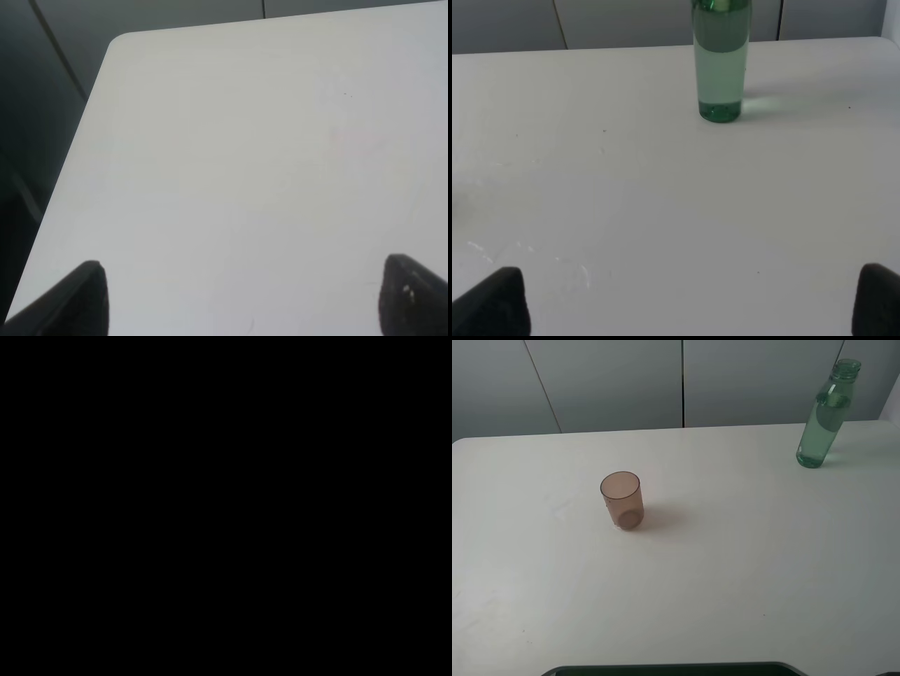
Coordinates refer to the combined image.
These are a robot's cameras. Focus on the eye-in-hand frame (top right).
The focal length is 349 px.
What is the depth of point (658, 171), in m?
0.453
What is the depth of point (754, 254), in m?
0.365
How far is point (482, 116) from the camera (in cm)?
55.7
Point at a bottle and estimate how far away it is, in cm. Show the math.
Pixel: (719, 58)
Opposite edges: (695, 61), (746, 61)
Size in pixels = 746 - 695 = 51 px
Real size ≈ 6.6 cm
Depth = focal length × real size / size in pixels = 349 × 6.6 / 51 = 45.2 cm
